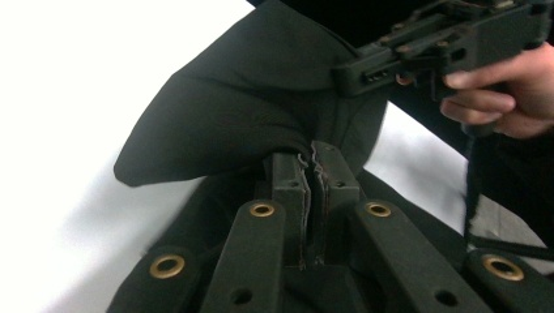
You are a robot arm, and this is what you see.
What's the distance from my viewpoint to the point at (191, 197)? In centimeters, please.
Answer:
About 21.9cm.
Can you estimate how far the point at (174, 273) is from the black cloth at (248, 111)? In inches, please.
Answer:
About 4.3in.
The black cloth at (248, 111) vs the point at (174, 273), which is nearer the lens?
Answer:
The point at (174, 273).
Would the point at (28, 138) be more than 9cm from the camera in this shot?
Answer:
Yep.
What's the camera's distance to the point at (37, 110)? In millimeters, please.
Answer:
About 215mm.
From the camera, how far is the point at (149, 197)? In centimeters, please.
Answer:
About 20.7cm.
